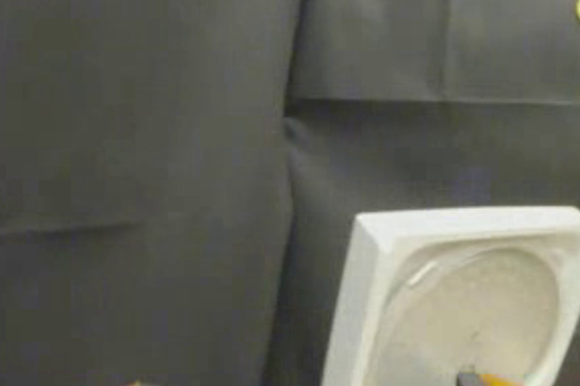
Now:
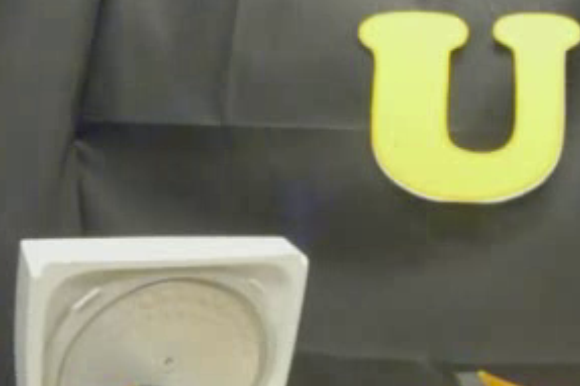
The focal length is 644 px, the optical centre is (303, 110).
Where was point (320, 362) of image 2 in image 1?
hidden
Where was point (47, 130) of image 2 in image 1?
[261, 107]
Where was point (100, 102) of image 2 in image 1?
[311, 79]
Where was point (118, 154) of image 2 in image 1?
[332, 131]
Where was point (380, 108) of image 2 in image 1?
out of view
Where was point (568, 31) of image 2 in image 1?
out of view
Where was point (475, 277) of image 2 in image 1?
out of view
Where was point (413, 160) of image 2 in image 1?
out of view
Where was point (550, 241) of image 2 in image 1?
out of view
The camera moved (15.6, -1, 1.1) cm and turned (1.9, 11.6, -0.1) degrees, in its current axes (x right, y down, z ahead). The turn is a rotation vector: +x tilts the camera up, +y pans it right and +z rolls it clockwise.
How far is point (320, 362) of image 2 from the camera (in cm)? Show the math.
Same point in image 1: hidden, so can't triangulate
Depth by eye ≈ 95.0 cm
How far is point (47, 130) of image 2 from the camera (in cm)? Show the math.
Same point in image 1: (261, 107)
Lens distortion: too large to triangulate
Depth by eye ≈ 109.7 cm
